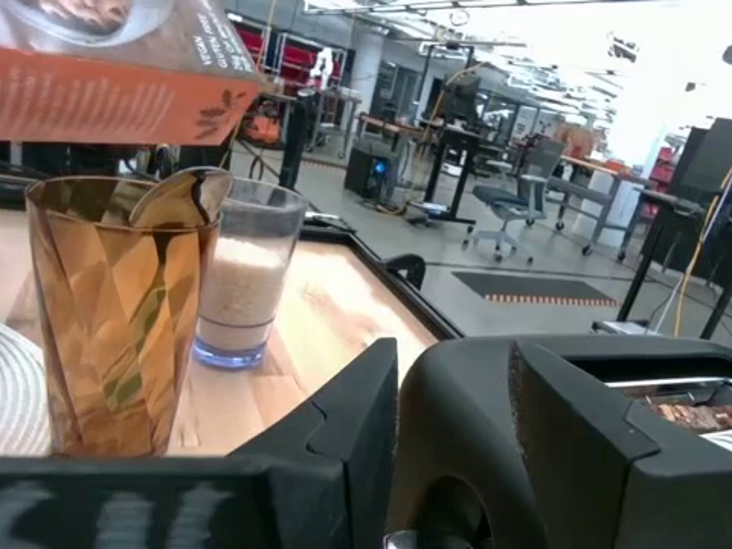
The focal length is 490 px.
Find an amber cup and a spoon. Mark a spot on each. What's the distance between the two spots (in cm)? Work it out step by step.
Amber cup: at (118, 273), depth ≈ 22.9 cm
Spoon: at (182, 203), depth ≈ 25.6 cm
Gap in the image plane ≈ 4.1 cm
Depth gap = 25.6 - 22.9 = 2.7 cm
Total distance = sqrt(gap in the image plane^2 + depth gap^2) = sqrt(4.1^2 + 2.7^2) = 4.9 cm
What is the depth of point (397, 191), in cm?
569.7
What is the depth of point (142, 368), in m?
0.257
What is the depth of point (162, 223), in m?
0.254
